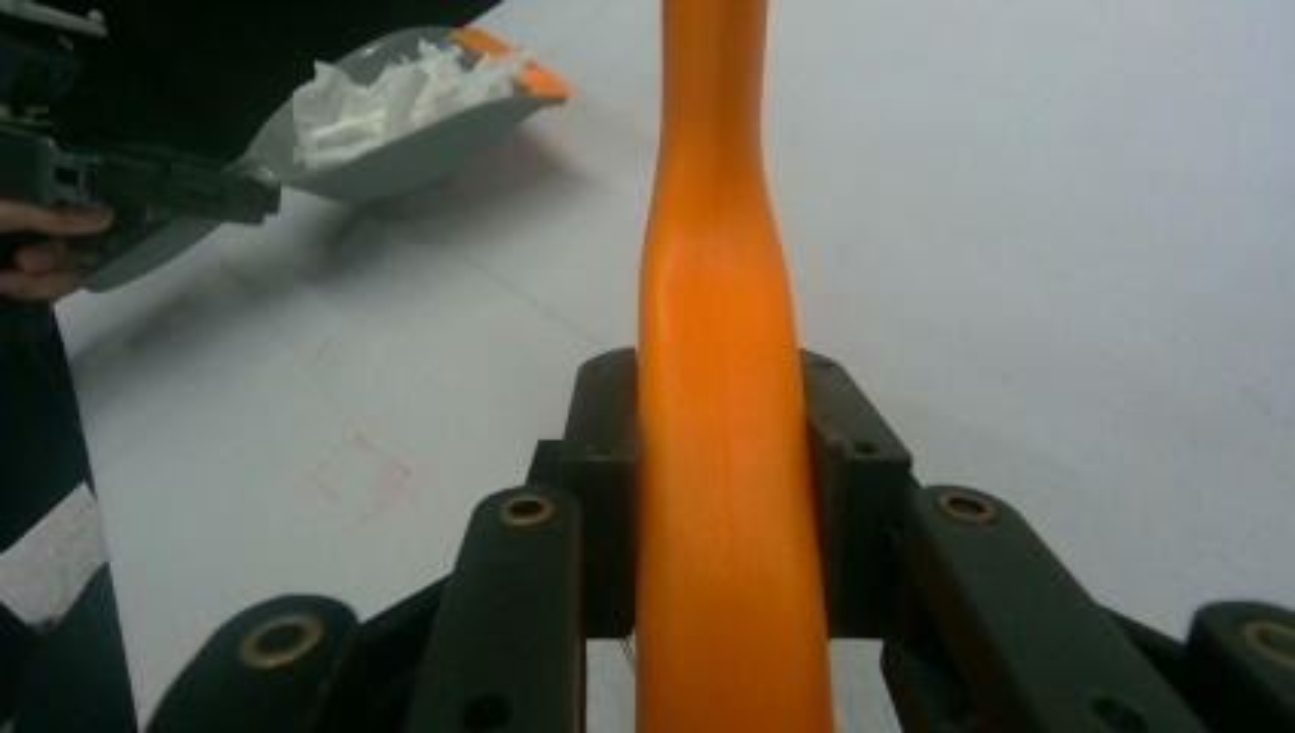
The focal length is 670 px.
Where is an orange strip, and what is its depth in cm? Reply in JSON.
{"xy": [731, 575], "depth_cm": 7.4}
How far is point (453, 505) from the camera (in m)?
0.233
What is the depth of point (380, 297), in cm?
33.4
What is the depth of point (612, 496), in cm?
7.6
